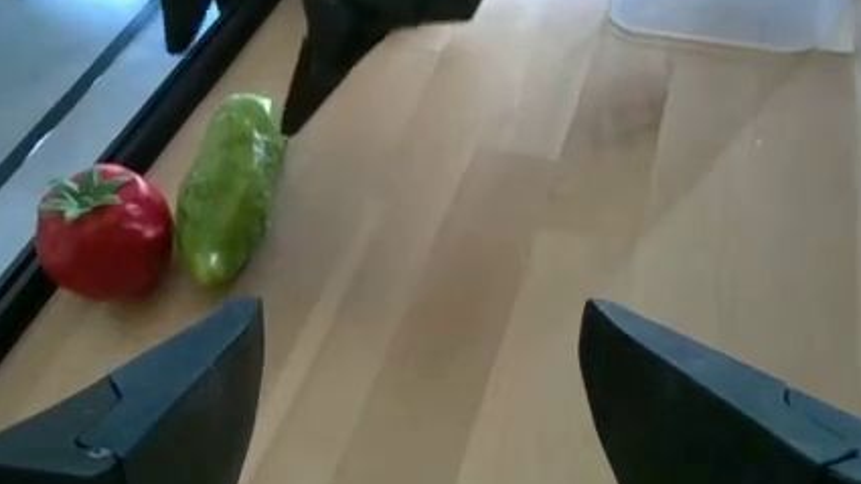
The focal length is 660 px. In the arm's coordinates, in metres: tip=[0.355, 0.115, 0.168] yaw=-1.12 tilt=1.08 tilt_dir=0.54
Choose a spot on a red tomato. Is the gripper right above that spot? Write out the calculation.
Red tomato: at (102, 211)
Where the gripper would land: below the image
Offset right in the image ≈ -0.155 m
Offset up in the image ≈ 0.154 m
Image right, in the arm's axes = (cos(yaw), sin(yaw)) = (cos(-1.12), sin(-1.12)) = (0.436, -0.900)
Image up, in the arm's axes = (-sin(yaw), cos(yaw)) = (0.900, 0.436)
Move = offset right × image right + offset up × image up = -0.155 × (0.436, -0.900) + 0.154 × (0.900, 0.436) = (0.071, 0.207) m
New position = tip + move = (0.355, 0.115) + (0.071, 0.207) = (0.426, 0.322) m
Length of the move = √(0.071² + 0.207²) = 0.219 m
Lined up (within 0.02 m)? 0.219 ≥ 0.02, so no
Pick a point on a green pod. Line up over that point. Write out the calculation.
Green pod: at (227, 185)
Where the gripper would land: below the image
Offset right in the image ≈ -0.101 m
Offset up in the image ≈ 0.178 m
Image right, in the arm's axes = (cos(yaw), sin(yaw)) = (cos(-1.12), sin(-1.12)) = (0.436, -0.900)
Image up, in the arm's axes = (-sin(yaw), cos(yaw)) = (0.900, 0.436)
Move = offset right × image right + offset up × image up = -0.101 × (0.436, -0.900) + 0.178 × (0.900, 0.436) = (0.116, 0.169) m
New position = tip + move = (0.355, 0.115) + (0.116, 0.169) = (0.471, 0.284) m
Length of the move = √(0.116² + 0.169²) = 0.205 m
Lined up before the move (within 0.02 m)? 0.205 ≥ 0.02, so no
